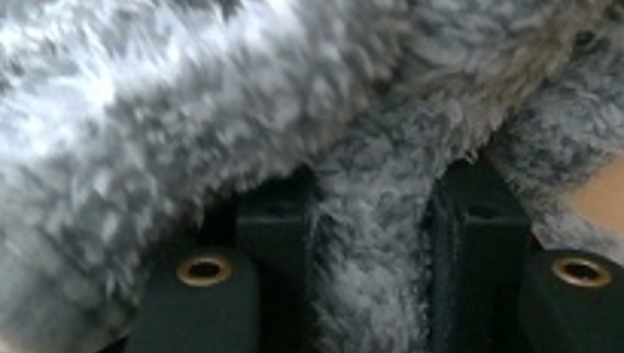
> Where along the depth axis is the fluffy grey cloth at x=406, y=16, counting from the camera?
7.8 cm from the camera.
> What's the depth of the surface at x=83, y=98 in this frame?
It's roughly 7.4 cm from the lens.
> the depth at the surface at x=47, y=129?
The camera is 7.4 cm from the surface at x=47, y=129.
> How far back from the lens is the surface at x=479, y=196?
The camera is 8.2 cm from the surface at x=479, y=196.
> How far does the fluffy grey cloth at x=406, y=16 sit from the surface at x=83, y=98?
3.9 cm
